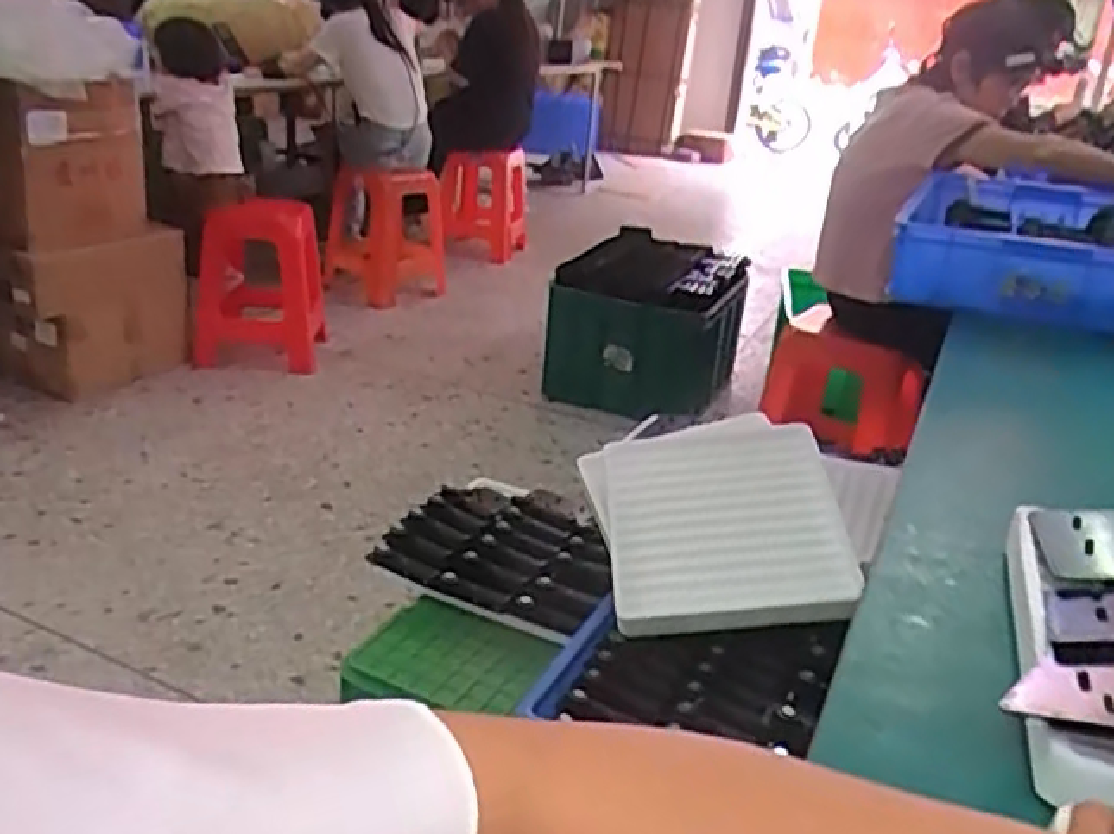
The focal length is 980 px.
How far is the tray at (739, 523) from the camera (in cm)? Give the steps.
Edge pixels: (610, 558), (839, 507)
Physical size ~ 29.3 cm
Apparent size = sqrt((839 - 610)**2 + (558 - 507)**2) = 235 px
Depth = focal length * physical size / apparent size = 980 * 29.3 / 235 = 122.2 cm
